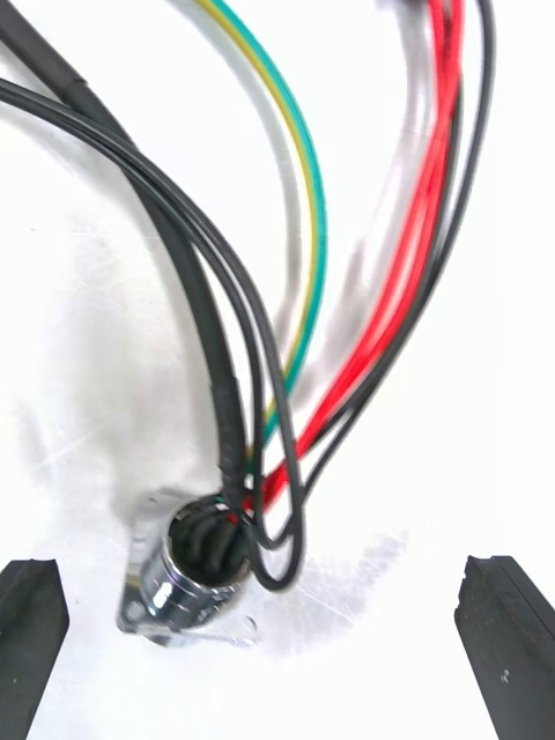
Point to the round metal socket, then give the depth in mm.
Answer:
(191,565), 100 mm

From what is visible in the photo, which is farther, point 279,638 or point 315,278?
point 279,638

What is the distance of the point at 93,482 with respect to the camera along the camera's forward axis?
116 millimetres

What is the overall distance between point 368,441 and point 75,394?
0.07 m

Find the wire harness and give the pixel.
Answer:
[317, 279]

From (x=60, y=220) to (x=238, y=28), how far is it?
0.167 ft

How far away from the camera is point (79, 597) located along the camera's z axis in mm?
129

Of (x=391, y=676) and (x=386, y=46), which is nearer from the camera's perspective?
(x=386, y=46)

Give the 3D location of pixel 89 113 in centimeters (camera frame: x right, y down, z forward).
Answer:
(-3.4, -4.8, 8.4)

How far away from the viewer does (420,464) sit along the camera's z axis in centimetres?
12.1

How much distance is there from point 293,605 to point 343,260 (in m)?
0.10

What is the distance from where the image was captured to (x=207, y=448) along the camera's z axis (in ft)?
0.38

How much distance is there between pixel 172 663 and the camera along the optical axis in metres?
0.14

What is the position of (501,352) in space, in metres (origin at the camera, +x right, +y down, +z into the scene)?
(0.056, -0.004, 0.112)

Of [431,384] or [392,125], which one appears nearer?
[392,125]

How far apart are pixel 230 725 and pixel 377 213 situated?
0.551 ft

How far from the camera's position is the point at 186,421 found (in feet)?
0.37

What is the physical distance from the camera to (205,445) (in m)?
0.12

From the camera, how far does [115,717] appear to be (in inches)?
5.77
